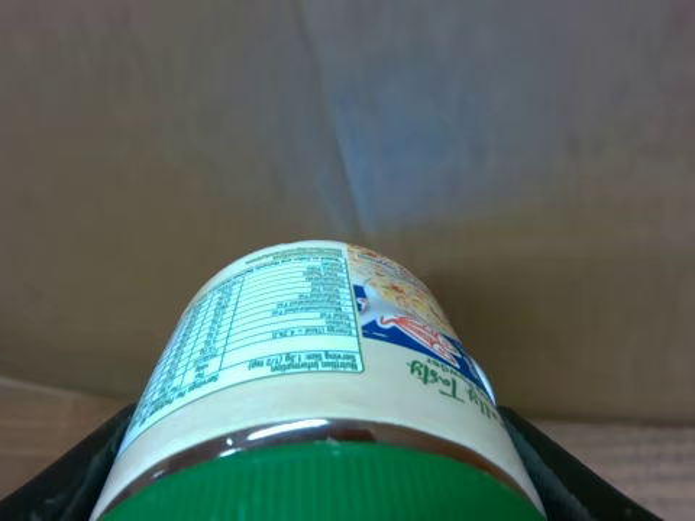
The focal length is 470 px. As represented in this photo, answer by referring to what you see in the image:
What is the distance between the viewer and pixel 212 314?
0.301ft

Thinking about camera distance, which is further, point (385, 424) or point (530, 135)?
point (530, 135)

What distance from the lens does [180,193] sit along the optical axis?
0.666 feet

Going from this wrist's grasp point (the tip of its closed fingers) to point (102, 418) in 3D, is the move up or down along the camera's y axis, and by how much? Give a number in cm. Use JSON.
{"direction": "down", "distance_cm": 7.2}

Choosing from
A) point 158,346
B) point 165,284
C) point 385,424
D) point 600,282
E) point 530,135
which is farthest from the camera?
point 158,346

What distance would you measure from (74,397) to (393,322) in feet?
1.105

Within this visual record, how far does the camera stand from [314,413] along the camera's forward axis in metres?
0.063

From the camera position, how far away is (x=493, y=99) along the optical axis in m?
0.144

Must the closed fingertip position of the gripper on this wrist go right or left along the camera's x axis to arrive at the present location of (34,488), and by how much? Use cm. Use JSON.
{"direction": "left", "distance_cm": 3.8}

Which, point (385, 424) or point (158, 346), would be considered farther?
point (158, 346)

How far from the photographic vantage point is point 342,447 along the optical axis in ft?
0.195

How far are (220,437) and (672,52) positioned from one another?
5.61 inches

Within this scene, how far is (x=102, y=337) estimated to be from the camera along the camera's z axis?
0.979 feet

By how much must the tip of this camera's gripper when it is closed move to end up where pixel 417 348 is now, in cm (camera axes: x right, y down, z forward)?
(1.5, -2.0, -1.6)

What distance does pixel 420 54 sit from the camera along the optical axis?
0.141 meters

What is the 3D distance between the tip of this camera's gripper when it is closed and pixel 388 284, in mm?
32

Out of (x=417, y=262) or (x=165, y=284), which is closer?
(x=417, y=262)

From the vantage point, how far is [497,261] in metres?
0.180

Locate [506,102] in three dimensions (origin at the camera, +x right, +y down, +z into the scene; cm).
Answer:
(4.8, -4.8, 14.3)

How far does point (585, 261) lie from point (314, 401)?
0.457 ft

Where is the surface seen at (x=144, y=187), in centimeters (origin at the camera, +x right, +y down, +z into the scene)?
(-9.1, -3.3, 20.7)

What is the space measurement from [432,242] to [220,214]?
3.61 inches

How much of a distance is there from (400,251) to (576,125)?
77 mm

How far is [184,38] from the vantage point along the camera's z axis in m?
0.158

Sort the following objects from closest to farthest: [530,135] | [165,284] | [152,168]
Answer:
[530,135], [152,168], [165,284]

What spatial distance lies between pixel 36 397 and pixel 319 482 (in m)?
0.377

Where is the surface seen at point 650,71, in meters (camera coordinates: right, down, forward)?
(0.082, -0.051, 0.128)
